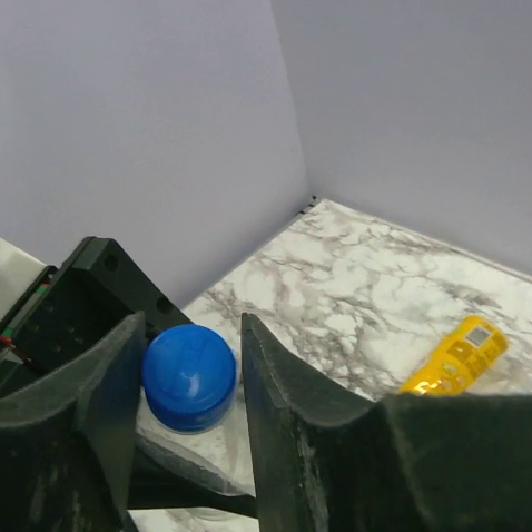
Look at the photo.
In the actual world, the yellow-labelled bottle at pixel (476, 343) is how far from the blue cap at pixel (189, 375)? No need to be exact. 23in
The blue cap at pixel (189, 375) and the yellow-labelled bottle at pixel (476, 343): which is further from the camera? the yellow-labelled bottle
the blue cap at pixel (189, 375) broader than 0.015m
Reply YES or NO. YES
